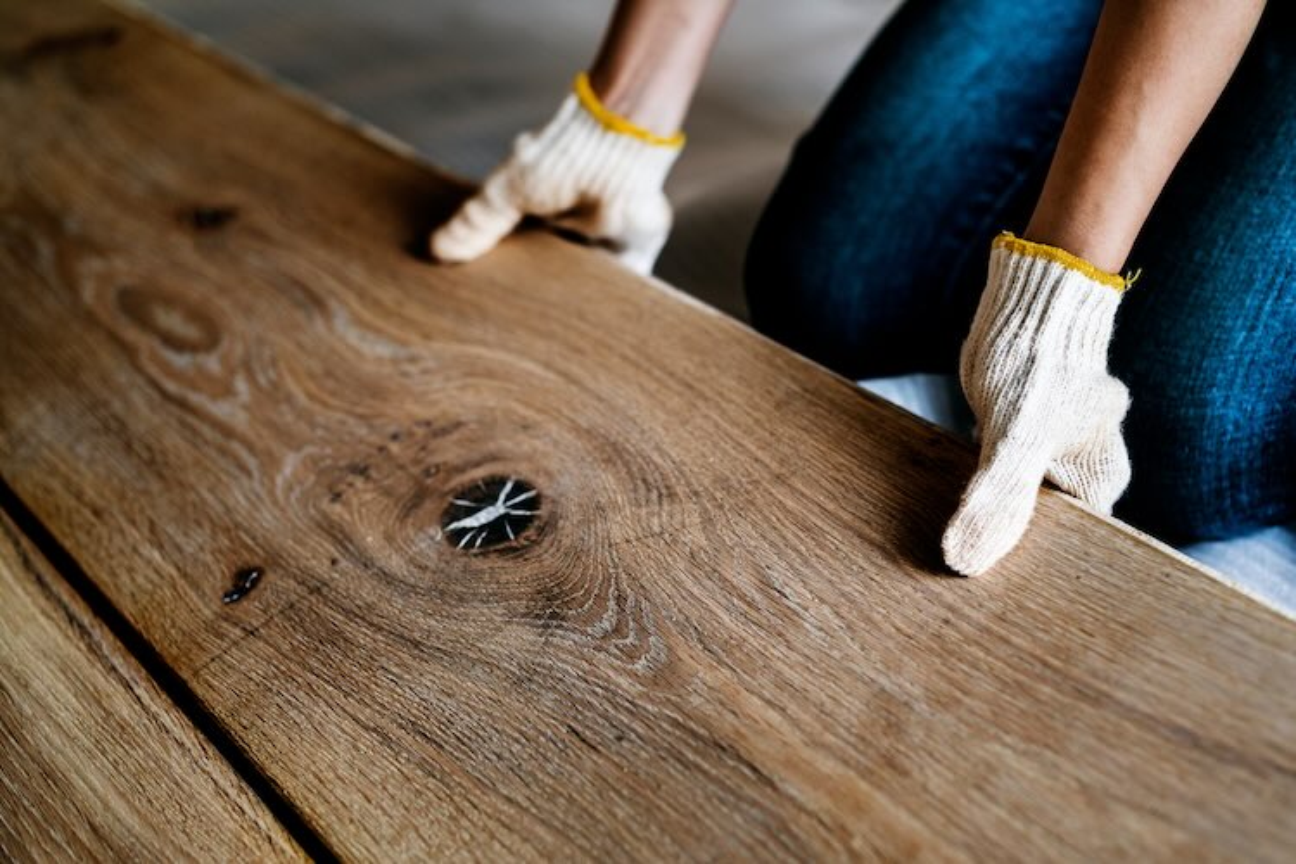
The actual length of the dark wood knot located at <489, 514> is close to 5.4 cm.
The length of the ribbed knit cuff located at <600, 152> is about 9.4 cm.
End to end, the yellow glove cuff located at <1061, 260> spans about 7.1 cm.
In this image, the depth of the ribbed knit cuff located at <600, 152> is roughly 87.5 cm.
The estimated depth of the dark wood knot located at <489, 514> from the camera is 71.8 cm.
